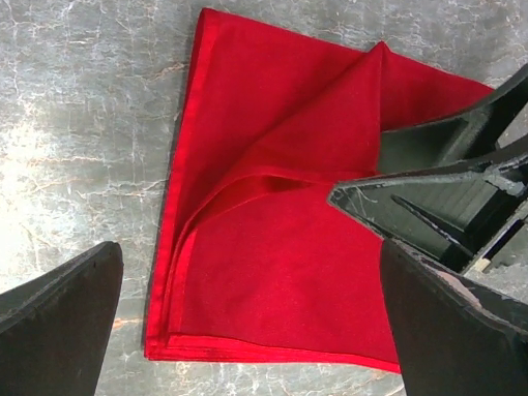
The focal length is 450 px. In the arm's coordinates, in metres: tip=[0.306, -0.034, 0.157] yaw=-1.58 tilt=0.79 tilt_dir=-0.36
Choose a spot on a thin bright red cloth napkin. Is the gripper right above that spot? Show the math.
Thin bright red cloth napkin: pixel (267, 286)
Spot straight below the gripper: (175, 192)
Gap right in the image ≈ 0.065 m
Gap up in the image ≈ -0.072 m
Image right, in the arm's axes = (cos(yaw), sin(yaw)) = (cos(-1.58), sin(-1.58)) = (-0.009, -1.000)
Image up, in the arm's axes = (-sin(yaw), cos(yaw)) = (1.000, -0.009)
Move = gap right × image right + gap up × image up = 0.065 × (-0.009, -1.000) + (-0.072) × (1.000, -0.009) = (-0.073, -0.064) m
New position = tip + move = (0.306, -0.034) + (-0.073, -0.064) = (0.233, -0.098) m
Length of the move = √((-0.073)² + (-0.064)²) = 0.097 m
Lined up (within 0.02 m)? 0.097 ≥ 0.02, so no
